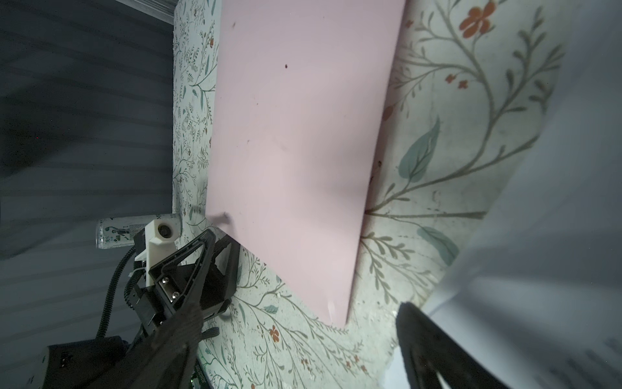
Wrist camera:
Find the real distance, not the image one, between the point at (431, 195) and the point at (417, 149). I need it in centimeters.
2.3
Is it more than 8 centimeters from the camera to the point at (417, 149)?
Yes
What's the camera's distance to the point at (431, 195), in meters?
0.111
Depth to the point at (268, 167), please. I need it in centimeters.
21.2
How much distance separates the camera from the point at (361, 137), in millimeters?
138
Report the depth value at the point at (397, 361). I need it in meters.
0.112
